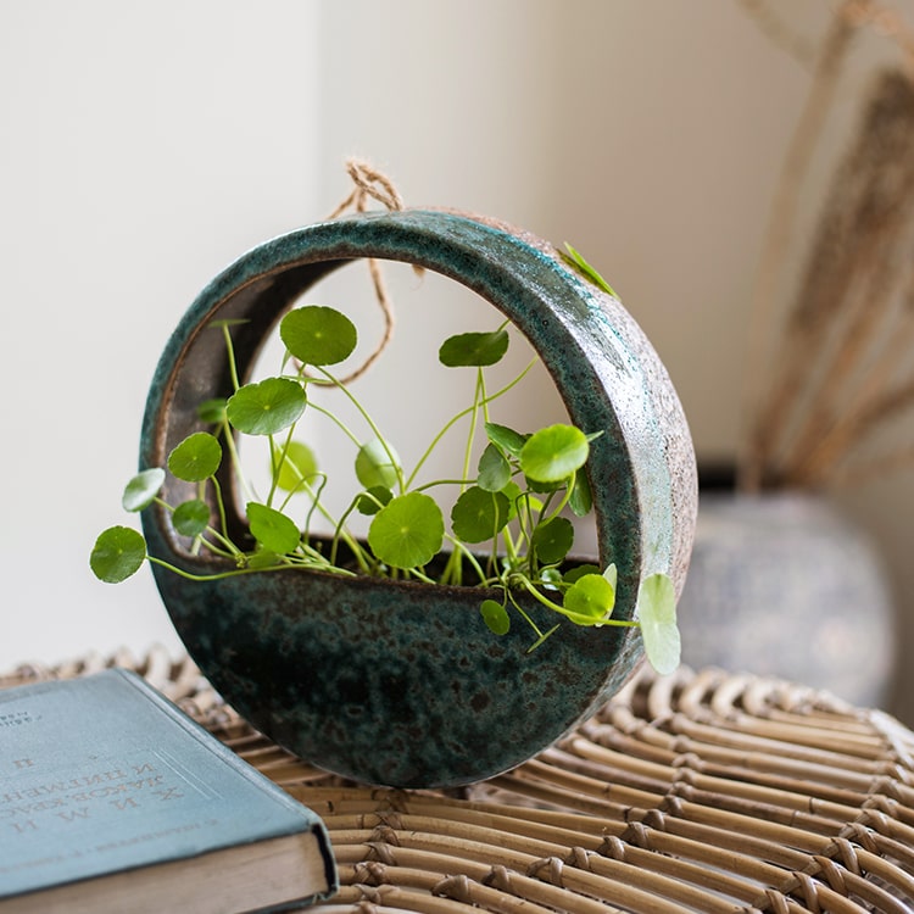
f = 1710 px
**Question:** Tell me the distance from the viewpoint to the ceramic vase in background. Reply in plain English.
**Answer:** That's 1.231 metres.

**Question:** How far away does the green glazed planter located at <418, 634> sit from the point where this was shot? Reply in plain English.
**Answer:** It's 0.576 metres away.

**Question:** depth of the jute twine
Reply in plain English.
**Answer:** 0.650 metres or so.

**Question:** How far from the camera would you say the pennywort plant located at <393, 495> is? Reply in plain English.
**Answer:** 0.620 metres.

**Question:** In this picture, how far from the camera is the surface at <195, 94>? Reply in plain English.
**Answer:** It's roughly 1.156 metres from the lens.

